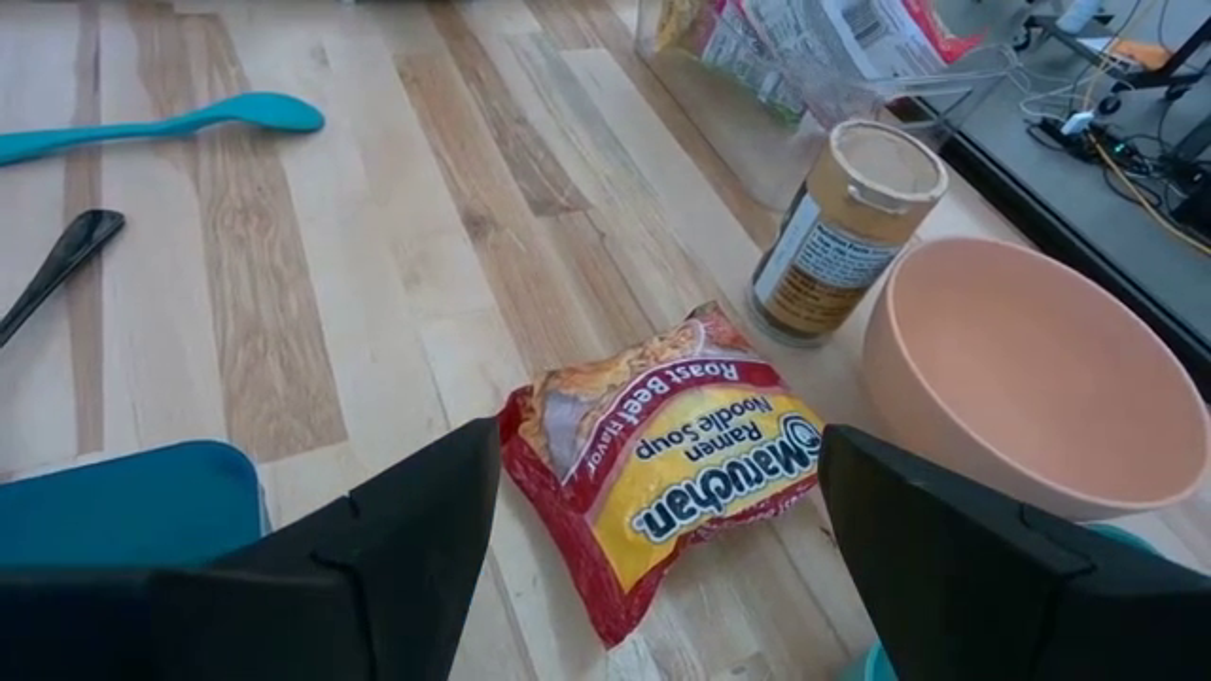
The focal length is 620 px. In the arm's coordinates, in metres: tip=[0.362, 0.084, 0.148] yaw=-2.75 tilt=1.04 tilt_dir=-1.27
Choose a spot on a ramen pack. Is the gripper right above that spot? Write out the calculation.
Ramen pack: pixel (663, 436)
Where the gripper would land: (565, 653)
Gap right in the picture ≈ 0.028 m
Gap up in the picture ≈ 0.066 m
Picture right, in the arm's axes = (cos(yaw), sin(yaw)) = (cos(-2.75), sin(-2.75)) = (-0.924, -0.382)
Picture up, in the arm's axes = (-sin(yaw), cos(yaw)) = (0.382, -0.924)
Move = gap right × picture right + gap up × picture up = 0.028 × (-0.924, -0.382) + 0.066 × (0.382, -0.924) = (-0.001, -0.072) m
Target = tip + move = (0.362, 0.084) + (-0.001, -0.072) = (0.361, 0.012) m
Distance to move = √((-0.001)² + (-0.072)²) = 0.072 m
Lined up (within 0.02 m)? 0.072 ≥ 0.02, so no
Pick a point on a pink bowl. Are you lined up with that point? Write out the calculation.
Pink bowl: pixel (1028, 386)
Where the gripper would land: (565, 653)
Gap right in the picture ≈ 0.245 m
Gap up in the picture ≈ 0.137 m
Picture right, in the arm's axes = (cos(yaw), sin(yaw)) = (cos(-2.75), sin(-2.75)) = (-0.924, -0.382)
Picture up, in the arm's axes = (-sin(yaw), cos(yaw)) = (0.382, -0.924)
Move = gap right × picture right + gap up × picture up = 0.245 × (-0.924, -0.382) + 0.137 × (0.382, -0.924) = (-0.174, -0.220) m
Target = tip + move = (0.362, 0.084) + (-0.174, -0.220) = (0.188, -0.136) m
Distance to move = √((-0.174)² + (-0.220)²) = 0.280 m
Lined up (within 0.02 m)? 0.280 ≥ 0.02, so no
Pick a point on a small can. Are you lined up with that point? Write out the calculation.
Small can: pixel (873, 190)
Where the gripper would land: (565, 653)
Gap right in the picture ≈ 0.114 m
Gap up in the picture ≈ 0.164 m
Picture right, in the arm's axes = (cos(yaw), sin(yaw)) = (cos(-2.75), sin(-2.75)) = (-0.924, -0.382)
Picture up, in the arm's axes = (-sin(yaw), cos(yaw)) = (0.382, -0.924)
Move = gap right × picture right + gap up × picture up = 0.114 × (-0.924, -0.382) + 0.164 × (0.382, -0.924) = (-0.043, -0.195) m
Target = tip + move = (0.362, 0.084) + (-0.043, -0.195) = (0.319, -0.111) m
Distance to move = √((-0.043)² + (-0.195)²) = 0.200 m
Lined up (within 0.02 m)? 0.200 ≥ 0.02, so no
